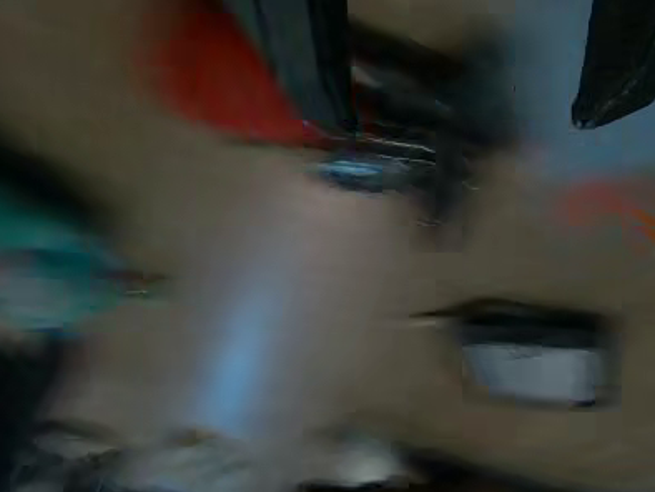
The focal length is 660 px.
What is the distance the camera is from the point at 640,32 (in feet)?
0.251

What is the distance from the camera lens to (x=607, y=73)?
0.089 m

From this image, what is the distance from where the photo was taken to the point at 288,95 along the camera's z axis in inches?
3.69

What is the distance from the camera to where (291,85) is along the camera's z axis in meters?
0.090
